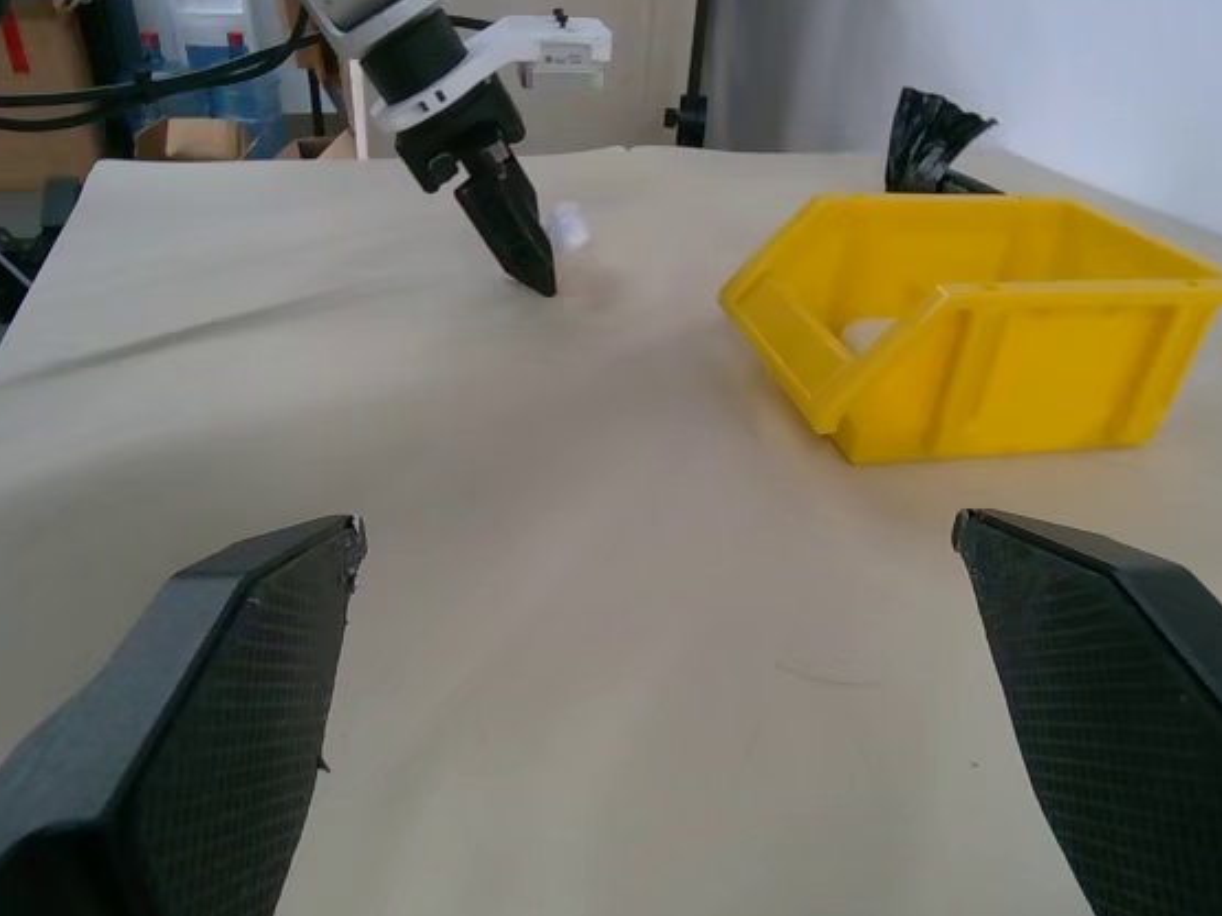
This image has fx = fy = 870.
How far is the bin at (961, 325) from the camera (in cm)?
35.1
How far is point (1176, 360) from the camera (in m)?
0.356
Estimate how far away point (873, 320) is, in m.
0.437
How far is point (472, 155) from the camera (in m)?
0.427
